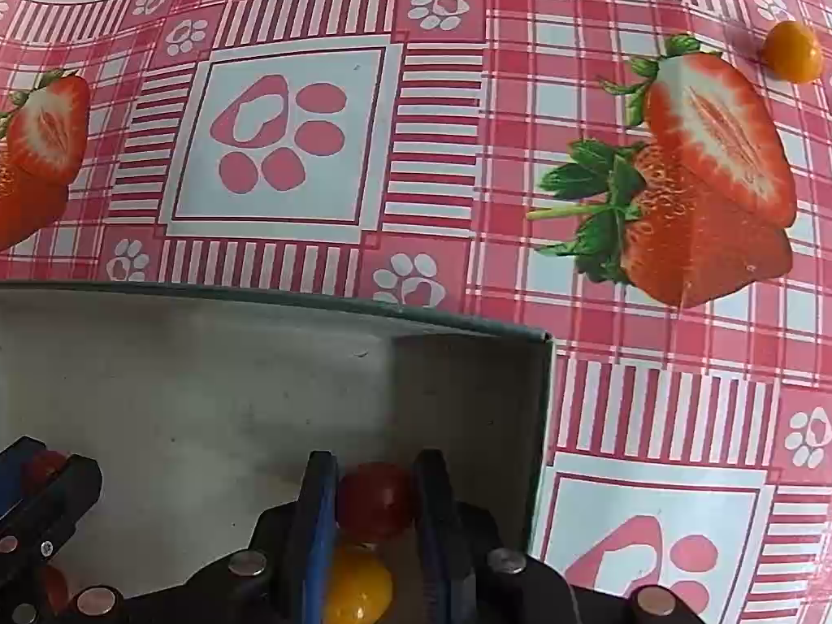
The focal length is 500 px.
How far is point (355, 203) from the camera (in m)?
0.14
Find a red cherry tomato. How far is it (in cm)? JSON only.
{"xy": [373, 500], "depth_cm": 11.0}
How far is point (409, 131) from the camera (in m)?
0.14
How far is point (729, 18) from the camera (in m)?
0.11
